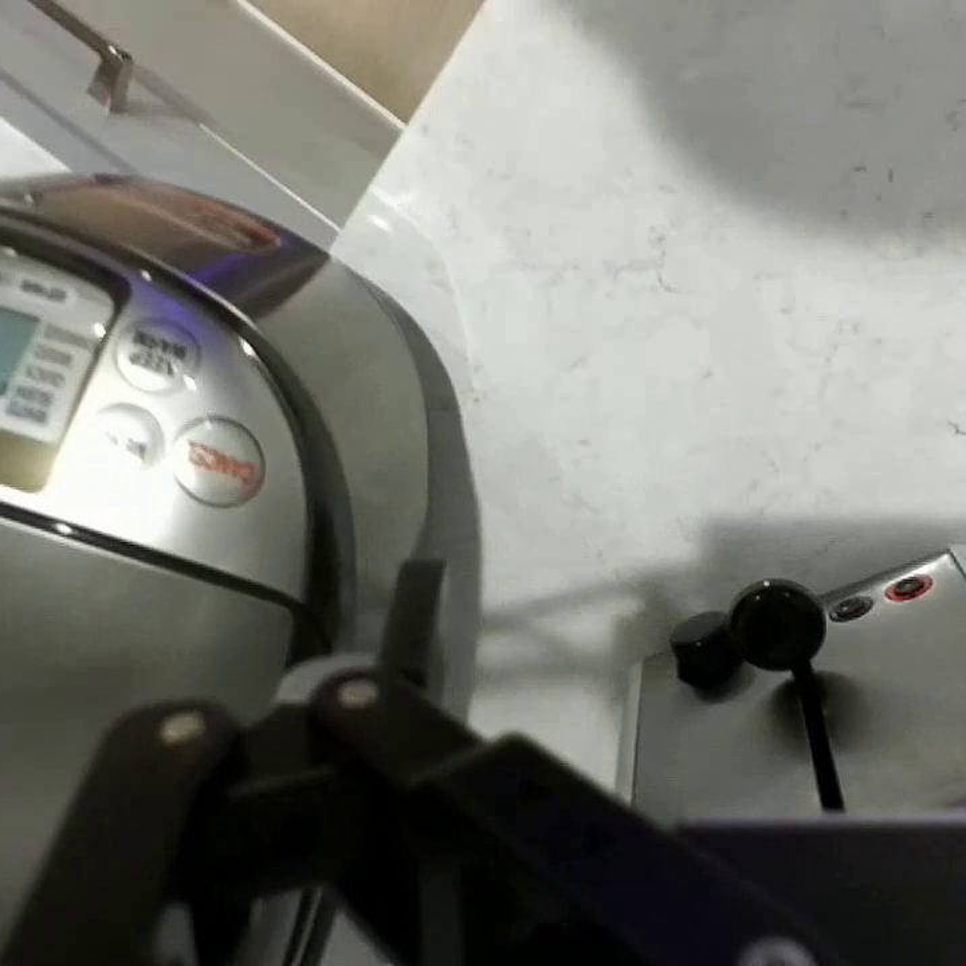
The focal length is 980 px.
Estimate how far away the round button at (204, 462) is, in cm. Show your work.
Actual span ≈ 2.3 cm
Endpoints: (171, 462), (263, 462)
Apparent span = 263 - 171 = 92 px
Depth = focal length * actual span / apparent span = 980 * 2.3 / 92 = 24.5 cm
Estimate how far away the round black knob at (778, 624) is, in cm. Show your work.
Actual span ≈ 3.3 cm
Endpoints: (730, 613), (825, 636)
Apparent span = sqrt((825 - 730)^2 + (636 - 613)^2) = 98 px
Depth = focal length * actual span / apparent span = 980 * 3.3 / 98 = 33.0 cm
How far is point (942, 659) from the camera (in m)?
0.310
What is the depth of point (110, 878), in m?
0.086
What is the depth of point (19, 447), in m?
0.240
